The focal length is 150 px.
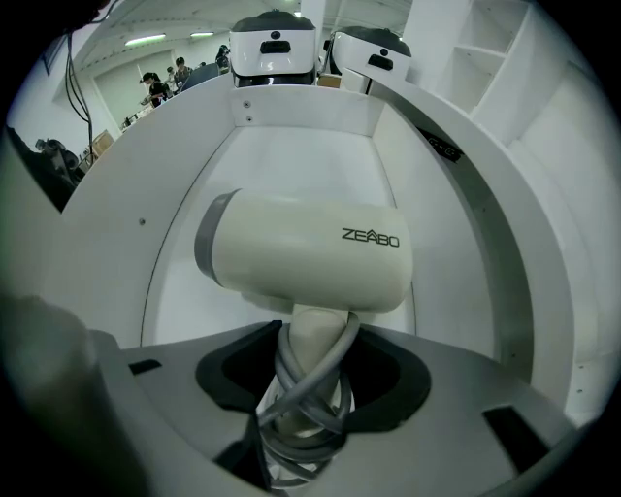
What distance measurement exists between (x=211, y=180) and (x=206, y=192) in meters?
0.025

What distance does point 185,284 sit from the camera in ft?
0.401

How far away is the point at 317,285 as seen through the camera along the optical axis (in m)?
0.076

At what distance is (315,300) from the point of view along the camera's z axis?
81 mm

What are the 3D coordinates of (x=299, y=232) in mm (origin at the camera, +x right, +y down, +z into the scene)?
(-7, -8, 74)

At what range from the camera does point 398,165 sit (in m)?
0.161

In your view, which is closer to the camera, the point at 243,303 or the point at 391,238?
the point at 391,238

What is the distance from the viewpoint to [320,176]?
7.35 inches

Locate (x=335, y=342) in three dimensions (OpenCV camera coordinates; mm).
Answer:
(14, 58, 81)

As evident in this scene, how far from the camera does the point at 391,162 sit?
178 millimetres

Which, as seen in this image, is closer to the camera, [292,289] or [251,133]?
[292,289]

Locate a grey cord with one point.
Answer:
(310, 388)

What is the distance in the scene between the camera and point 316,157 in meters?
0.202

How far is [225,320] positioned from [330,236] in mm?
122

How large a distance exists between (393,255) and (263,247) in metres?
0.068

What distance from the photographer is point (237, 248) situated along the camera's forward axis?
7.4 cm

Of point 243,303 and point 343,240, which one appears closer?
point 343,240

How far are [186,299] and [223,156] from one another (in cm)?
21.9
